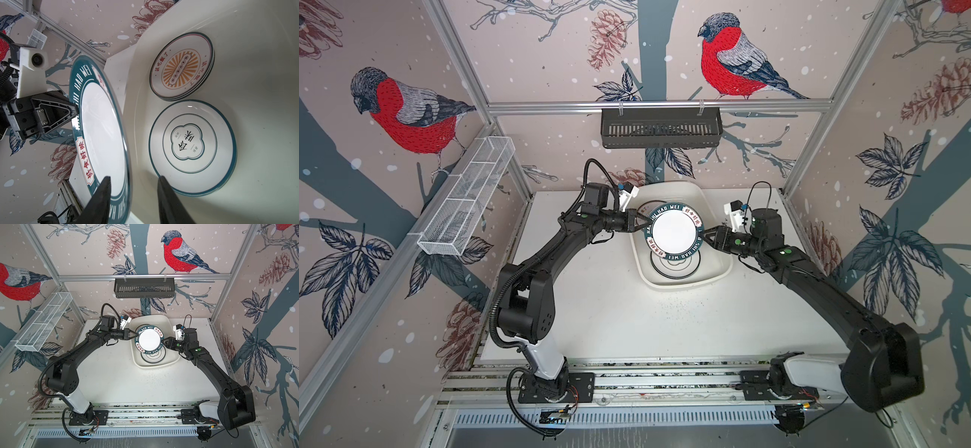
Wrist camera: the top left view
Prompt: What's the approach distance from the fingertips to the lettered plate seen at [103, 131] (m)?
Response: 0.073 m.

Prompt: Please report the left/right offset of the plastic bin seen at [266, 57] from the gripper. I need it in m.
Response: Right: 0.244 m.

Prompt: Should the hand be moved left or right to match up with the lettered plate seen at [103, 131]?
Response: Left.

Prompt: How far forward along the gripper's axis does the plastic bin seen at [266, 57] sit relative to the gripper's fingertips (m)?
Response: 0.180 m.

